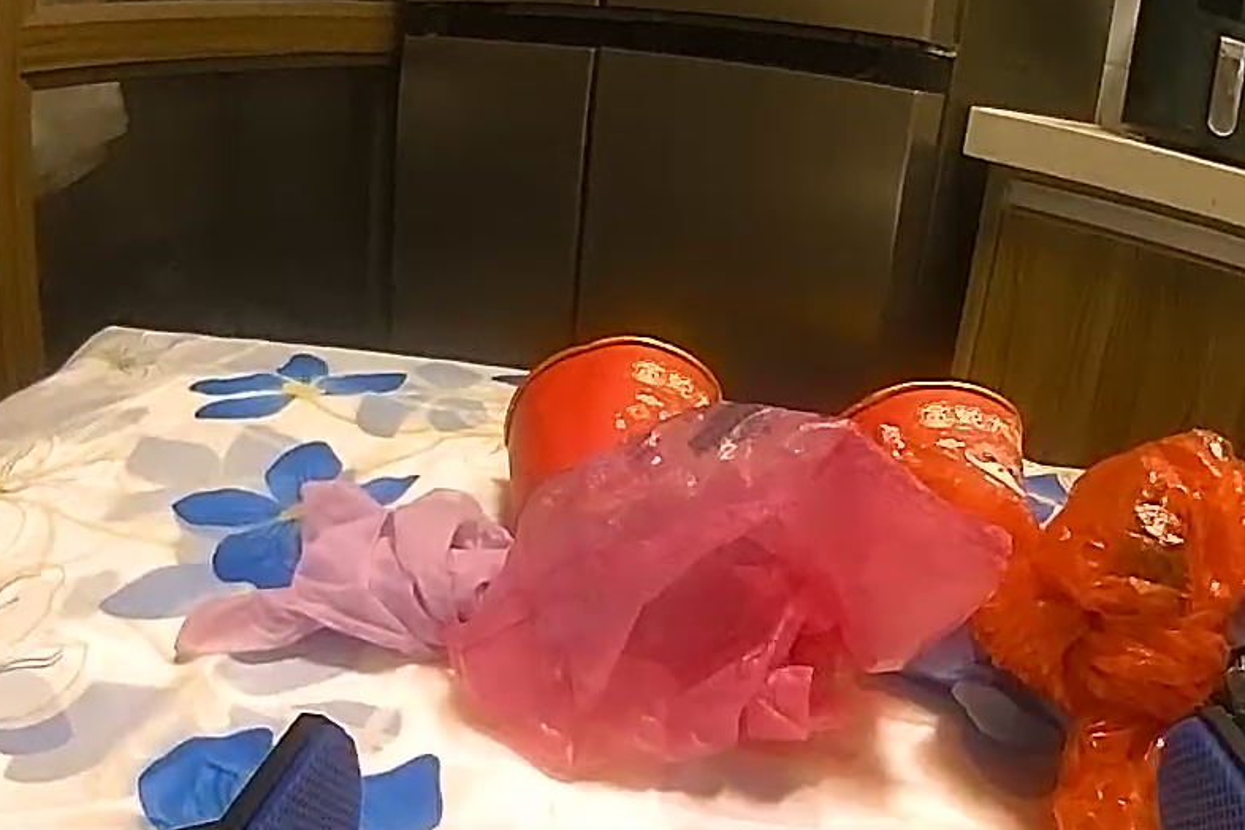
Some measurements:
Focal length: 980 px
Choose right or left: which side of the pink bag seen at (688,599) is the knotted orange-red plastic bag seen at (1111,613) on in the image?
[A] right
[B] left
A
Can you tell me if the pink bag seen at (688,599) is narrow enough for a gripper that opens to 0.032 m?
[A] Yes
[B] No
B
